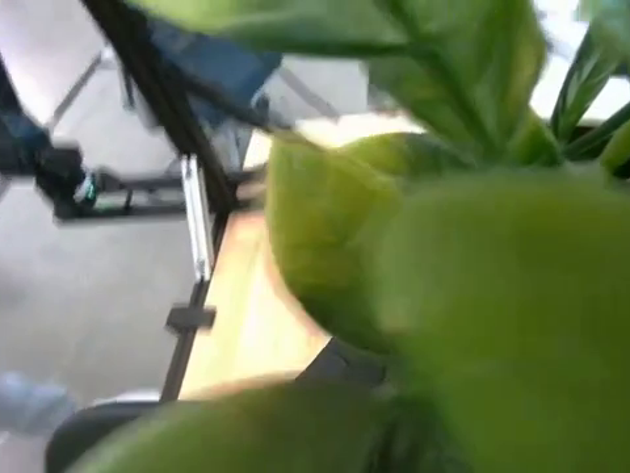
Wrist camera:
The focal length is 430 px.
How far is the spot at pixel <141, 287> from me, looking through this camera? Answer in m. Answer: 1.71
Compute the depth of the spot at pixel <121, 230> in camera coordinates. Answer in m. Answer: 1.93
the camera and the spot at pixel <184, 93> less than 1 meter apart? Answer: Yes.
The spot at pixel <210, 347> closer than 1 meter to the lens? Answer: Yes.
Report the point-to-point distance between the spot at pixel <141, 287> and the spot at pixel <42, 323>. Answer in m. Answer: 0.40
